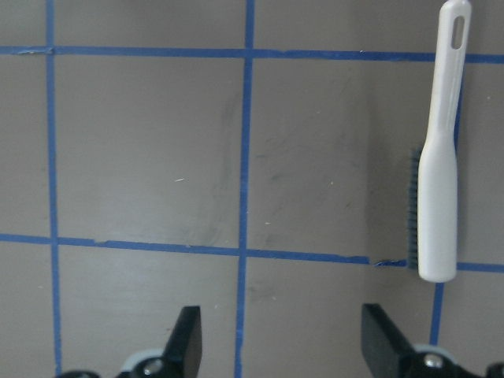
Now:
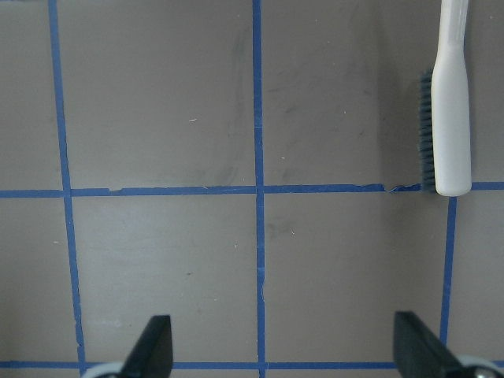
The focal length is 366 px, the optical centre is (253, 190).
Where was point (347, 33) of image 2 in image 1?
[339, 104]
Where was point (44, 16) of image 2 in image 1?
[42, 70]
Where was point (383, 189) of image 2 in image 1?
[368, 262]
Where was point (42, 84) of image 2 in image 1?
[37, 135]
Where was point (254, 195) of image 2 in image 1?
[237, 258]
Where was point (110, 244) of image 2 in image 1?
[93, 294]
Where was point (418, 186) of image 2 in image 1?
[404, 262]
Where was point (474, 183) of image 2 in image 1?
[462, 265]
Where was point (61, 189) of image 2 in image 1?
[48, 236]
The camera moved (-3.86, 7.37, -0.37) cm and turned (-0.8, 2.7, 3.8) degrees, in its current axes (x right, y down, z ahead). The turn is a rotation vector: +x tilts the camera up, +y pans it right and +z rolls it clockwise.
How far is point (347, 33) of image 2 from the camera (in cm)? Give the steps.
Match in image 1: (339, 104)
Lens distortion: small
Without the rotation = (339, 104) rotated by (0.8, -2.7, -3.8) degrees = (315, 95)
Shift in y = 95 − 33 = 62 px
Pixels from centre = 95 − 190 = -95 px
Depth = (focal length × move down − pixels from centre × move ahead) / shift = (366 × 7.37 − (-95) × (-0.37)) / 62 = (2697.42 − 35.15) / 62 = 2662.27 / 62 = 42.9 cm
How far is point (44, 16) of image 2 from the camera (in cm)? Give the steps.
Match in image 1: (42, 70)
Lens distortion: small
Without the rotation = (42, 70) rotated by (0.8, -2.7, -3.8) degrees = (9, 76)
Shift in y = 76 − 16 = 60 px
Pixels from centre = 76 − 190 = -114 px
Depth = (focal length × move down − pixels from centre × move ahead) / shift = (366 × 7.37 − (-114) × (-0.37)) / 60 = (2697.42 − 42.18) / 60 = 2655.24 / 60 = 44.3 cm
